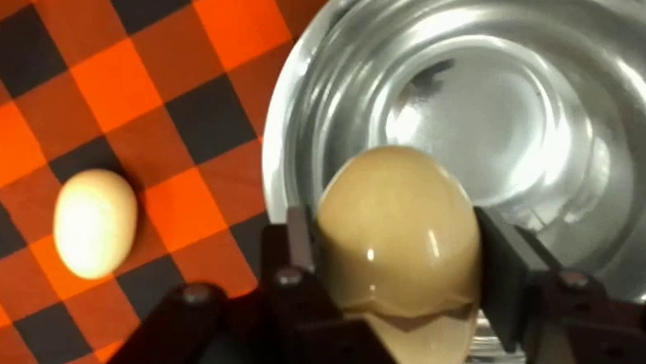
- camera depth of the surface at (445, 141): 0.330 metres
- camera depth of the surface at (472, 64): 0.315 metres
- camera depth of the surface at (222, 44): 0.324 metres
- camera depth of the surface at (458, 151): 0.331 metres
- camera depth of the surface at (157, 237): 0.361 metres
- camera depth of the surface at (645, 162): 0.299 metres
